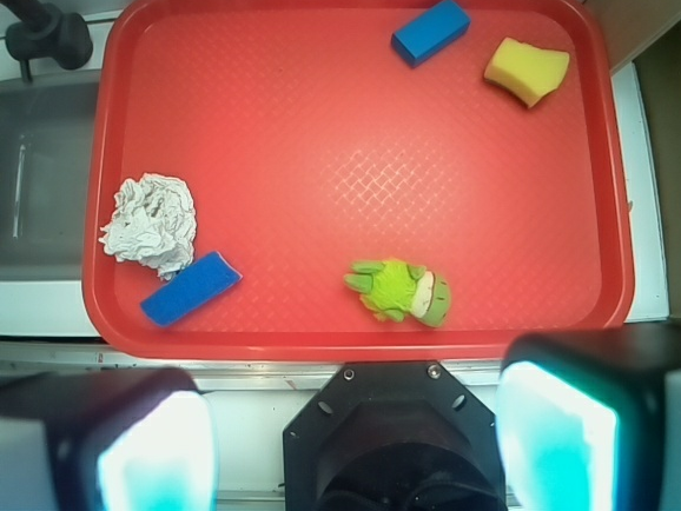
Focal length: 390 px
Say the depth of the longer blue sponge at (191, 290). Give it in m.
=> 0.285 m
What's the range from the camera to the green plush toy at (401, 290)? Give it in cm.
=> 27.9 cm
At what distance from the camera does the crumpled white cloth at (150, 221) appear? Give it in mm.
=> 282 mm
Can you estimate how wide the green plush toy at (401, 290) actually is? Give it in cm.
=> 4.5 cm
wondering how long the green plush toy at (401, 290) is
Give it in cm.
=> 7.7 cm
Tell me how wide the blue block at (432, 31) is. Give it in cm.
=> 3.3 cm
